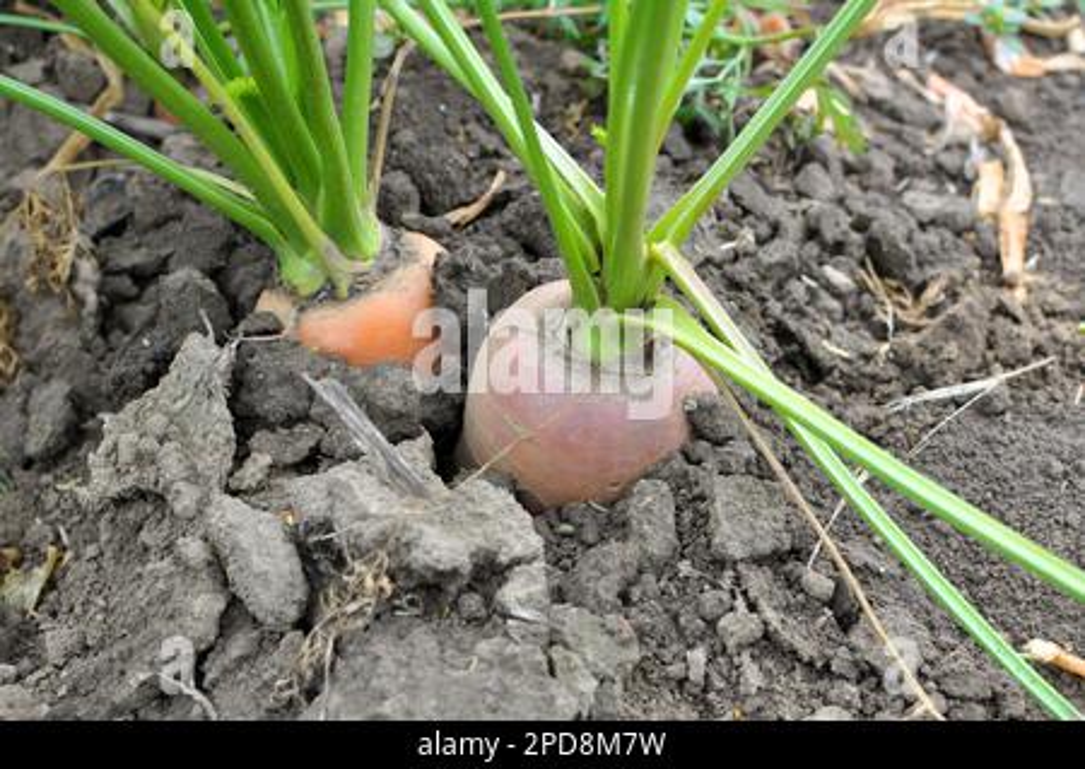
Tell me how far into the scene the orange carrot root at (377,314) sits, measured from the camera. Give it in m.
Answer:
0.472 m
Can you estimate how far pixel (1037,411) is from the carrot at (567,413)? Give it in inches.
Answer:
4.6 in
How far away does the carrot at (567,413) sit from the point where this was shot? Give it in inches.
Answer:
17.4 in
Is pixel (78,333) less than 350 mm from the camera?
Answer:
no
